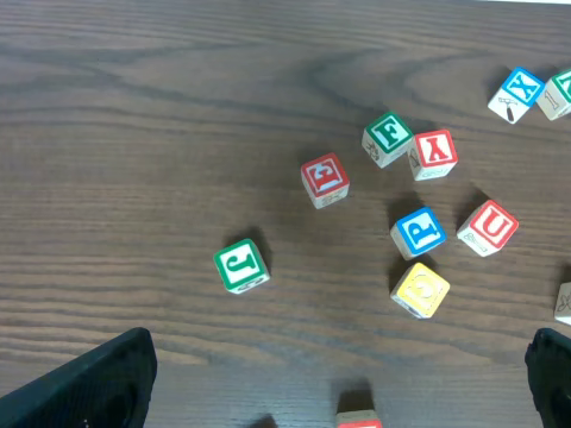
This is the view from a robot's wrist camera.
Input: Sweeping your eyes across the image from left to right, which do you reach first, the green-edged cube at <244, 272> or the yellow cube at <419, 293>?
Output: the green-edged cube
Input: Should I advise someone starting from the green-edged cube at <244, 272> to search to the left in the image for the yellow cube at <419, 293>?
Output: no
